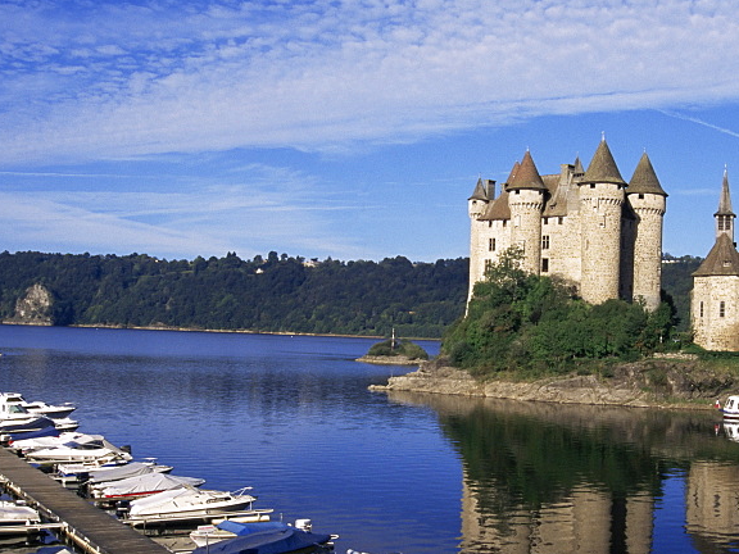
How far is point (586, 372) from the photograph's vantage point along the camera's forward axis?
68704 mm

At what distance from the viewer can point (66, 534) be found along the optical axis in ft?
92.2

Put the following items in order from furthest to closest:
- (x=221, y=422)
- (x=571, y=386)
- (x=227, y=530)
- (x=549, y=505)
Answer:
(x=571, y=386) → (x=221, y=422) → (x=549, y=505) → (x=227, y=530)

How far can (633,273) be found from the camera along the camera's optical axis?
75.1 metres

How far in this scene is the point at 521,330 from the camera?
74.4 m

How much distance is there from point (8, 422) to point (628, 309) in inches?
1637

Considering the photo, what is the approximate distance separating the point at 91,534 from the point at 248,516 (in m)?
4.16

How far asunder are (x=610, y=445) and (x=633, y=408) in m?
18.8

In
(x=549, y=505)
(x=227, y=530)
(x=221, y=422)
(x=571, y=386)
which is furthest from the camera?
(x=571, y=386)

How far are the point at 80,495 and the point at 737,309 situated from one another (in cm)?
4985

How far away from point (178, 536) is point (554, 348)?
46.4m

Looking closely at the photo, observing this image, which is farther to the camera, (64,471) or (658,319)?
(658,319)

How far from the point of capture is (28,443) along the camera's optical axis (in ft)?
142

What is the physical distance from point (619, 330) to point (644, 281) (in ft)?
25.7

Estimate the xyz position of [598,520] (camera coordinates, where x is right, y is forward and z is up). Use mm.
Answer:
(7104, 30037, -7561)

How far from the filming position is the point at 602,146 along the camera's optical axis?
7322 cm

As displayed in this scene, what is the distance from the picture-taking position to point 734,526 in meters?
29.1

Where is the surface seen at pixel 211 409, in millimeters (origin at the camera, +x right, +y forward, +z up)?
(-10085, 64753, -8557)

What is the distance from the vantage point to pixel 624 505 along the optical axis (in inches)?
1272

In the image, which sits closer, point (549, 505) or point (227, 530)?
point (227, 530)

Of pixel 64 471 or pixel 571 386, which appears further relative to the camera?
pixel 571 386

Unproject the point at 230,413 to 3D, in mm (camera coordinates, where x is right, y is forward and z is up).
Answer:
(-8577, 62587, -8526)

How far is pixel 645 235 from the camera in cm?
7450
